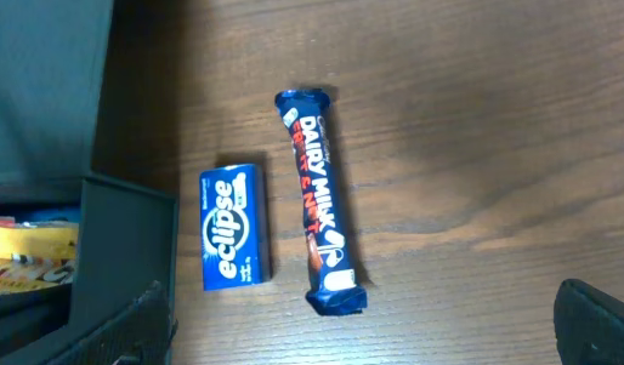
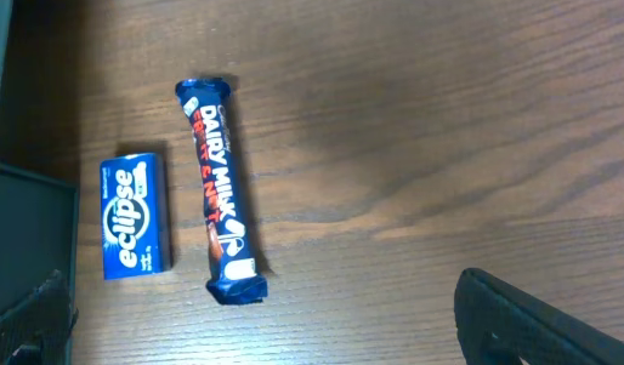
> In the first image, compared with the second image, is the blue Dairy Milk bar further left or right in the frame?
right
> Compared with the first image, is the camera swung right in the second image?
yes
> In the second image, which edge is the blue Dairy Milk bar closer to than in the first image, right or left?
left
